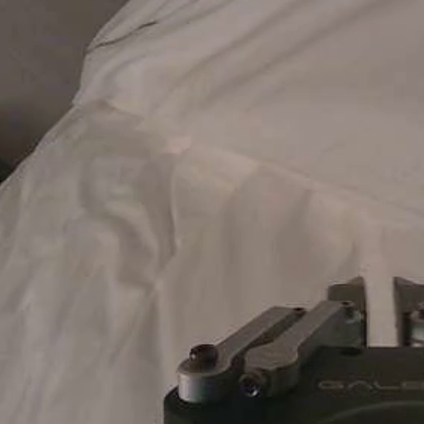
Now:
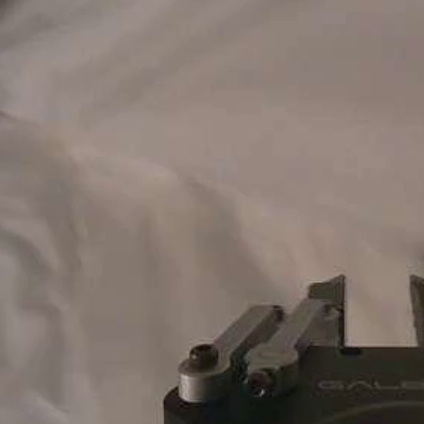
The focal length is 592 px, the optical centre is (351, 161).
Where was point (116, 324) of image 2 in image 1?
[202, 299]
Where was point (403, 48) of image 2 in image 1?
out of view
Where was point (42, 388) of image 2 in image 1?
[136, 351]
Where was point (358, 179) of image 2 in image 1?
[421, 177]
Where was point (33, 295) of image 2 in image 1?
[131, 271]
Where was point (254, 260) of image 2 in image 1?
[327, 250]
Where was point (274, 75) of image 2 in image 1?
[353, 80]
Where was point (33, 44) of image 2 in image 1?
[143, 45]
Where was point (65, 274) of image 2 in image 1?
[159, 254]
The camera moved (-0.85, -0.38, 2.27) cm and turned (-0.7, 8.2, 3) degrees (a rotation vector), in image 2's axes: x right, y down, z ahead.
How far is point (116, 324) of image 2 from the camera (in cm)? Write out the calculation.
Match in image 1: (202, 299)
Lens distortion: small
Corrected for the turn = (202, 299) rotated by (0.7, -8.2, -3) degrees = (116, 308)
Disparity in y = 308 − 324 = -16 px
Pixels from centre = 308 − 161 = 147 px
Depth = (focal length × move down − pixels from centre × move ahead) ÷ disparity = (592 × (-0.38) − 147 × 2.27) ÷ (-16) = (-224.96 − 333.69) ÷ (-16) = -558.65 ÷ (-16) = 34.9 cm
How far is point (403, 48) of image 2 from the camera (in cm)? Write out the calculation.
Match in image 1: out of view, so can't triangulate
Depth ≈ 22.5 cm
